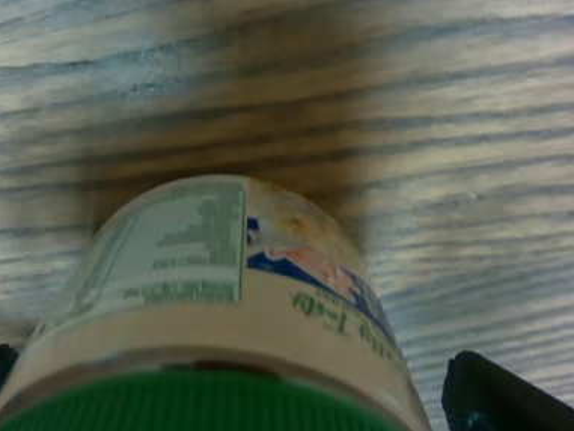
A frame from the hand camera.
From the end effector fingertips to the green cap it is five centimetres.
